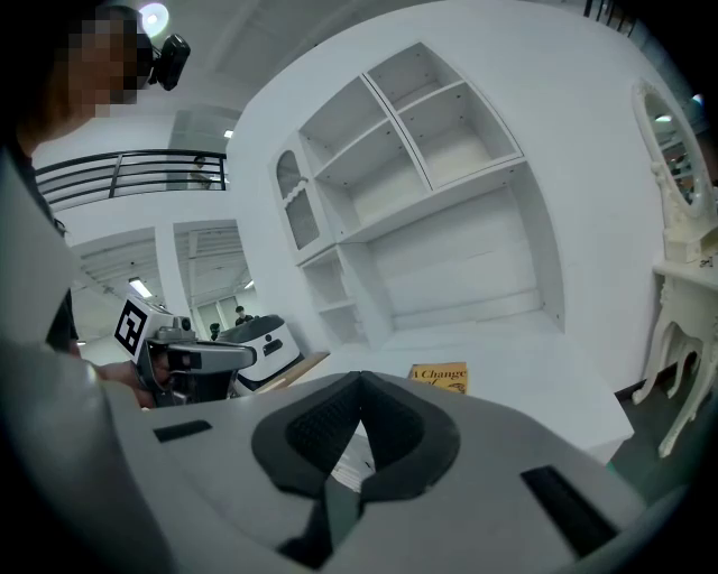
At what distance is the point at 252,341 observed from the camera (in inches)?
41.34

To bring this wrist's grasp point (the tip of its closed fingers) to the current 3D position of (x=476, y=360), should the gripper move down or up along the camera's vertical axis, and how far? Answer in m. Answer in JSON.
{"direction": "down", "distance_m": 0.172}

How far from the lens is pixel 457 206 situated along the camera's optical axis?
61.4 centimetres

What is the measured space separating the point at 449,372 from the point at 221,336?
147.4cm

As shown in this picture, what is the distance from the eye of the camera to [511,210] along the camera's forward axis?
1.636ft

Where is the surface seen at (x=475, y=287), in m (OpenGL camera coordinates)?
(0.489, -0.005, -0.644)

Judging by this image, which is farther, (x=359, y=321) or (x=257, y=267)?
(x=257, y=267)

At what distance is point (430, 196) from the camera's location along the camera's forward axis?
1.493 ft

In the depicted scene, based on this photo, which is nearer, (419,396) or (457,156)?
(419,396)

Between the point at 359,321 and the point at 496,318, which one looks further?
the point at 359,321

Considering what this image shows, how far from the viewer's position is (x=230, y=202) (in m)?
1.811

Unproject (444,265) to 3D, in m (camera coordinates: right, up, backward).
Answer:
(0.372, 0.094, -0.700)

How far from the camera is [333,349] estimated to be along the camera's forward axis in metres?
0.880

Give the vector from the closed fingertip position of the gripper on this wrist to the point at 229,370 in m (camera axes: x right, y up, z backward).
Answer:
(-0.144, -0.044, -0.048)

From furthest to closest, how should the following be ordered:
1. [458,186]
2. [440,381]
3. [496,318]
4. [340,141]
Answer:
1. [340,141]
2. [496,318]
3. [458,186]
4. [440,381]

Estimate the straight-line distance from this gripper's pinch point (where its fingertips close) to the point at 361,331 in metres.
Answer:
0.952

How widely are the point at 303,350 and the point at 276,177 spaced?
142.5 cm

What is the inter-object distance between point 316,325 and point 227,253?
9.168 ft

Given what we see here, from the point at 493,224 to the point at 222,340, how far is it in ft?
5.787

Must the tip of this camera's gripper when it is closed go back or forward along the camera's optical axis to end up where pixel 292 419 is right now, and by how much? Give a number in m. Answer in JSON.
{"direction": "back", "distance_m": 0.055}

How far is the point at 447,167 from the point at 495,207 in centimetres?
25.9

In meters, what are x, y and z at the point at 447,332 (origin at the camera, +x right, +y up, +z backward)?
(0.371, -0.197, -0.667)

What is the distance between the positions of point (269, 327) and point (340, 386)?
4.361 feet

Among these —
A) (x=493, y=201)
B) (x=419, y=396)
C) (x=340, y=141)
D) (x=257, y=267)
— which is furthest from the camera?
(x=257, y=267)

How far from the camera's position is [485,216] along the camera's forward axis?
0.563 meters

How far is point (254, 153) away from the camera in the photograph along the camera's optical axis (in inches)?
53.55

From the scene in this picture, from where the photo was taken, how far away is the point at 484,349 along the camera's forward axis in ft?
1.515
